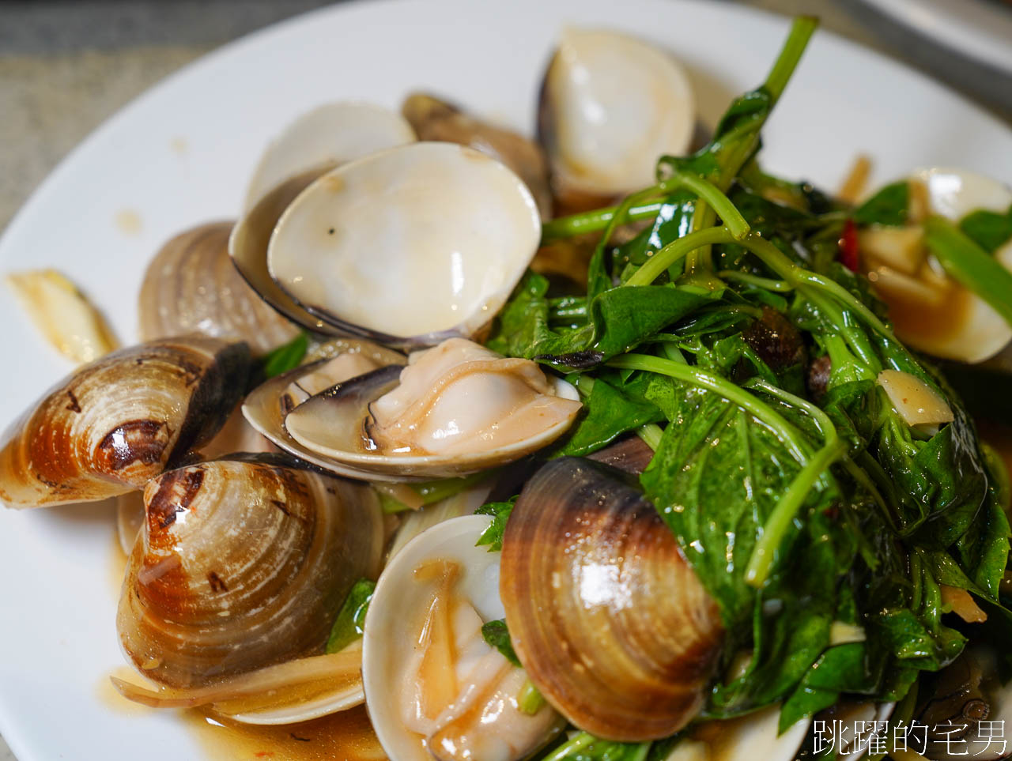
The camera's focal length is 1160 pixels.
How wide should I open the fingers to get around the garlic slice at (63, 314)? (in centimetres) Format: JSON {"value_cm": 1}
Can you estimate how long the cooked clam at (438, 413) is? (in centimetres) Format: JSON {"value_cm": 5}
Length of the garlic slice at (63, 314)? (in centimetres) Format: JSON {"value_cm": 2}
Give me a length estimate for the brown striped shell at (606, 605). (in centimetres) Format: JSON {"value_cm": 4}
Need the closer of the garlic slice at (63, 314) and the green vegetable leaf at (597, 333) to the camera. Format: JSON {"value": "green vegetable leaf"}
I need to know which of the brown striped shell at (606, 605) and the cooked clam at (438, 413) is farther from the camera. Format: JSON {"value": "cooked clam"}
